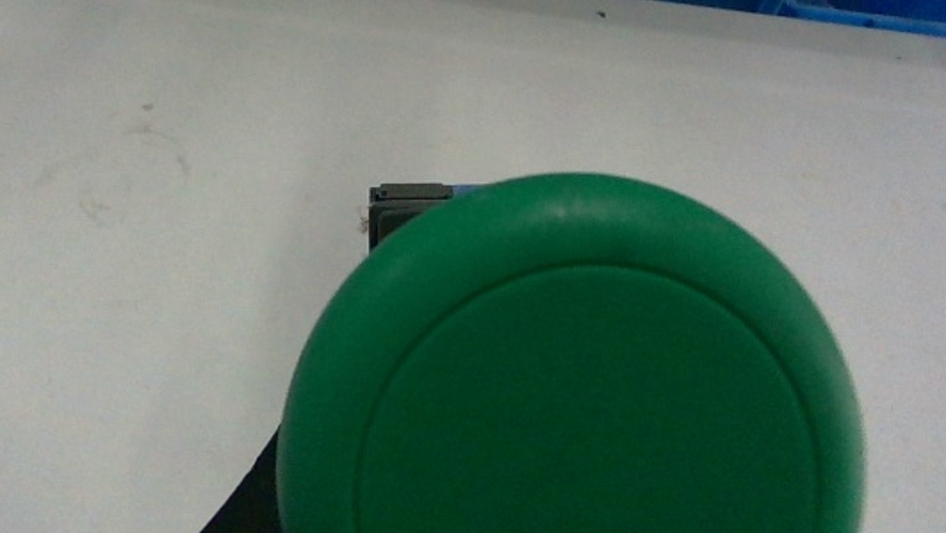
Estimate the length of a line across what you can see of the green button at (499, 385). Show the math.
Real span ≈ 5.7 cm
Edge pixels: (291, 385), (854, 385)
Span in pixels = 854 - 291 = 563 px
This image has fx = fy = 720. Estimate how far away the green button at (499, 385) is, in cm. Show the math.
Depth = focal length · real span / span in pixels = 720 · 5.7 / 563 = 7.3 cm
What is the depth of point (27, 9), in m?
0.48
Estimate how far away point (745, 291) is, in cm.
6.6
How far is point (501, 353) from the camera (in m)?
0.07
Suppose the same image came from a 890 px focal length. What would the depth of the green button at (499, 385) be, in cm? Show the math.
Depth = focal length · real span / span in pixels = 890 · 5.7 / 563 = 9.0 cm
